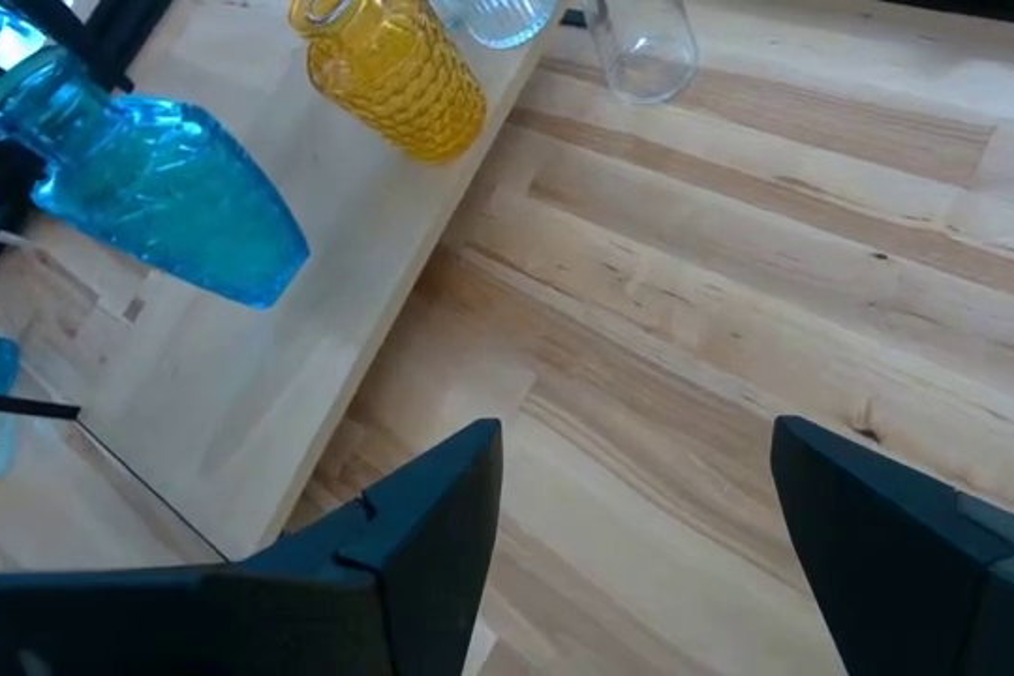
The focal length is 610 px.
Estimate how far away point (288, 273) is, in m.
0.308
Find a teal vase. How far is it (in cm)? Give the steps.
Location: (153, 181)
Edges: (110, 243), (178, 102)
Span in the image = √((178 - 110)² + (243 - 102)²) = 157 px
True span ≈ 6.6 cm
Distance from the camera = focal length · true span / span in the image = 610 · 6.6 / 157 = 25.6 cm
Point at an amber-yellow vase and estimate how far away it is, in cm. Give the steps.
Location: (385, 64)
Edges: (336, 103), (446, 34)
Span in the image = √((446 - 336)² + (103 - 34)²) = 130 px
True span ≈ 6.7 cm
Distance from the camera = focal length · true span / span in the image = 610 · 6.7 / 130 = 31.4 cm
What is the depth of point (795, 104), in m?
0.346
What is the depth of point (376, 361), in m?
0.395
